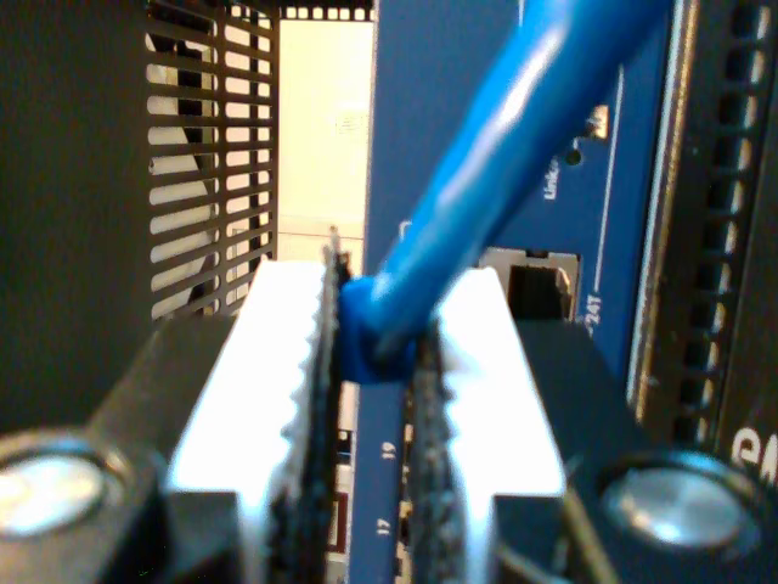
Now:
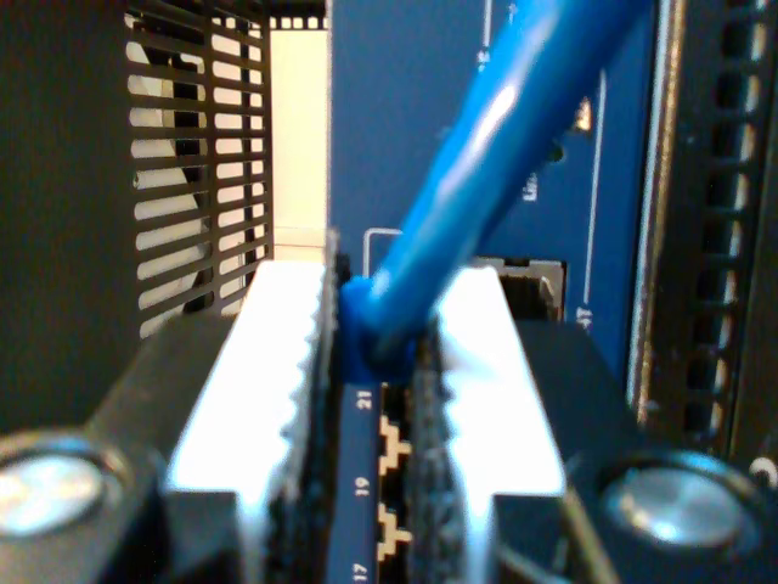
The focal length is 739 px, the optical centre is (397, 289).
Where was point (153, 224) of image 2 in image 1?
[167, 209]
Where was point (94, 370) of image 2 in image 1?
[108, 348]
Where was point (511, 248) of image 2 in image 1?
[531, 241]
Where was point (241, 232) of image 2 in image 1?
[246, 219]
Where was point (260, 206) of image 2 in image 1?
[266, 194]
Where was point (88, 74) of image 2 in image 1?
[109, 63]
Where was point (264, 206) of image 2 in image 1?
[269, 194]
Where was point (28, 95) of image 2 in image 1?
[54, 82]
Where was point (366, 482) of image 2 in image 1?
[390, 447]
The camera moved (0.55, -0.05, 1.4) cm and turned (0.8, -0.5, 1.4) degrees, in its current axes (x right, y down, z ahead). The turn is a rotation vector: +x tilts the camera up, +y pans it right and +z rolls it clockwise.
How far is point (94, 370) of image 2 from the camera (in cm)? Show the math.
Same point in image 1: (108, 348)
Lens distortion: small
With the camera's turn undone = (108, 348) rotated by (-0.8, 0.5, -1.4) degrees = (117, 365)
Parallax in x = 117 - 94 = 23 px
Pixels from centre = 117 - 397 = -280 px
Depth = (focal length * move right - pixels from centre * move ahead) / parallax = (739 * 0.55 - (-280) * 1.4) / 23 = (406.45 - (-392)) / 23 = 798.45 / 23 = 34.7 cm
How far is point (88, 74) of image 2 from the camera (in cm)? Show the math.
Same point in image 1: (109, 63)
Lens distortion: small
With the camera's turn undone = (109, 63) rotated by (-0.8, 0.5, -1.4) degrees = (112, 82)
Parallax in x = 112 - 88 = 24 px
Pixels from centre = 112 - 397 = -285 px
Depth = (focal length * move right - pixels from centre * move ahead) / parallax = (739 * 0.55 - (-285) * 1.4) / 24 = (406.45 - (-399)) / 24 = 805.45 / 24 = 33.6 cm
